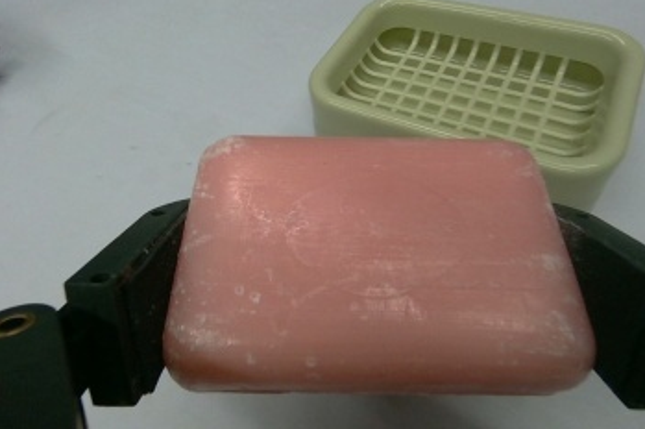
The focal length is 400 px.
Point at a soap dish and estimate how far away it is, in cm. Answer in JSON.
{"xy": [485, 76], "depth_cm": 18.0}
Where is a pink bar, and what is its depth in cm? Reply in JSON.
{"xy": [372, 267], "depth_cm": 7.0}
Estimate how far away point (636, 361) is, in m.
0.067
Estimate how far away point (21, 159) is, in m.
0.217
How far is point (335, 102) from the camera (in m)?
0.162
